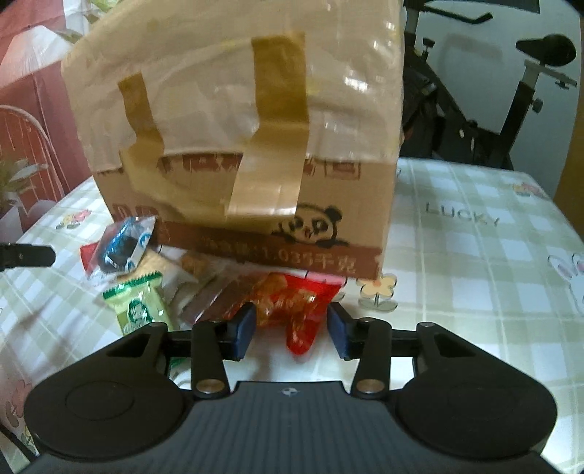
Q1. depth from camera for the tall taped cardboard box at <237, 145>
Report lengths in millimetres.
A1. 153 mm

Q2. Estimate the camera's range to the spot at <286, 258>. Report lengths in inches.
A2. 8.1 in

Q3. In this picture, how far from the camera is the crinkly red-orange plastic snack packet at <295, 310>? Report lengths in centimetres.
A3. 16.8 cm

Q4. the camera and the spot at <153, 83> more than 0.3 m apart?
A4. No

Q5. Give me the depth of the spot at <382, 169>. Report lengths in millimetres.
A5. 138 mm

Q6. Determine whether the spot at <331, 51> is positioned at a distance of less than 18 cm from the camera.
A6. Yes

